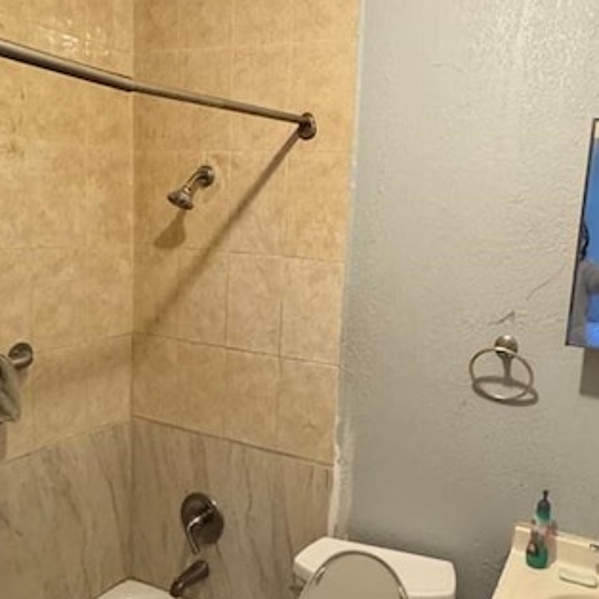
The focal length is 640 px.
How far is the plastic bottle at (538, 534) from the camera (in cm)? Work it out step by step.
Edge pixels: (547, 489), (533, 569)
Actual size ≈ 19.1 cm
Apparent size = √((547 − 533)² + (569 − 489)²) = 81 px
Distance from the camera = focal length × actual size / apparent size = 640 × 19.1 / 81 = 150.9 cm
